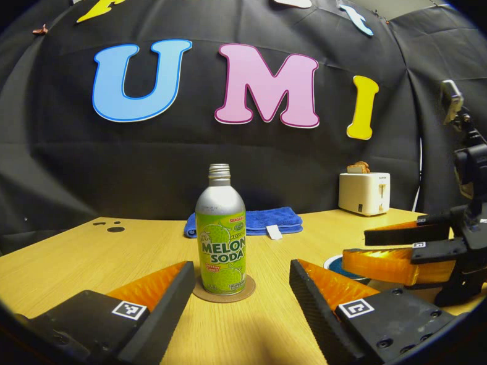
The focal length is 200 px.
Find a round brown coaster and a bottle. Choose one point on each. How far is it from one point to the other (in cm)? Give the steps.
Round brown coaster: at (214, 297), depth ≈ 21.8 cm
Bottle: at (220, 210), depth ≈ 21.4 cm
Gap in the image plane ≈ 14.6 cm
Depth gap = 21.8 − 21.4 = 0.4 cm
Distance = √(gap in the image plane² + depth gap²) = √(14.6² + 0.4²) = 14.6 cm
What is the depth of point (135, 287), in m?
0.09
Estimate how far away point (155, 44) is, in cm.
46.3
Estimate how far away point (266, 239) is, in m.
0.47
